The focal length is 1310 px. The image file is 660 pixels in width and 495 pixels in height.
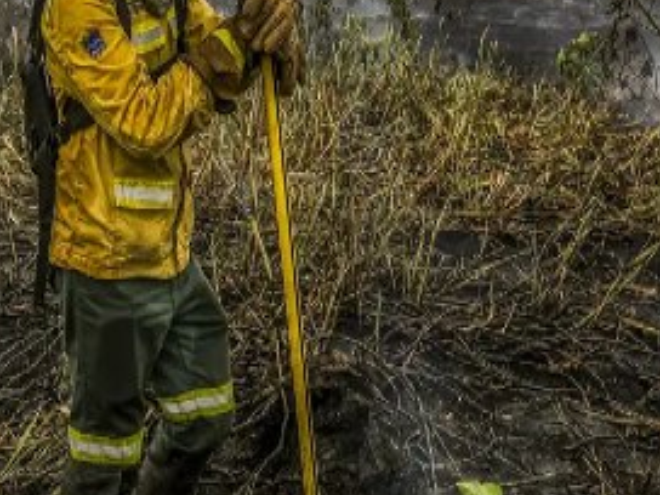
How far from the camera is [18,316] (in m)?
4.89

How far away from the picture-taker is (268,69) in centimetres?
312

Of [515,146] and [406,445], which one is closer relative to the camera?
[406,445]

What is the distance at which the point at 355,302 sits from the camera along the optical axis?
4793mm

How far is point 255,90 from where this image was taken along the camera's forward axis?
20.7 ft

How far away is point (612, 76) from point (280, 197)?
5.91 metres

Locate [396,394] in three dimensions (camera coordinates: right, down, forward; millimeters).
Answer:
(218, 486, 4363)

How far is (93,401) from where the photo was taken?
10.2 ft

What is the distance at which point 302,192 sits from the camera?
201 inches

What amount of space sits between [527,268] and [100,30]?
2849mm

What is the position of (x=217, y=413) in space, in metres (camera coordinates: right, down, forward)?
(-0.29, 0.42, 3.29)

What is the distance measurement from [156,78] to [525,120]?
4.11 metres

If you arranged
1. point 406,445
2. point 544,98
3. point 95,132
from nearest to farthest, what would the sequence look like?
point 95,132 → point 406,445 → point 544,98

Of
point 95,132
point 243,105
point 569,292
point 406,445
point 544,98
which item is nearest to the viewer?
point 95,132

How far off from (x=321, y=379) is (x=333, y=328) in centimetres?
51

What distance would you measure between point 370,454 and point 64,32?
5.85 ft

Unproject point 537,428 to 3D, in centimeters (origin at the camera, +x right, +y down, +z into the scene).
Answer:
(68, 59, 437)

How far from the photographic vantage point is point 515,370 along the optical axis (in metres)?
4.66

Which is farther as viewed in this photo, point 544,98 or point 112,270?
point 544,98

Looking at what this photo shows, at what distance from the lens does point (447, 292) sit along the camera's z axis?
16.6ft

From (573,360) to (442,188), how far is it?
1574 mm

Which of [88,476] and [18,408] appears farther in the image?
[18,408]

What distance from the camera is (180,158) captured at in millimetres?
3122
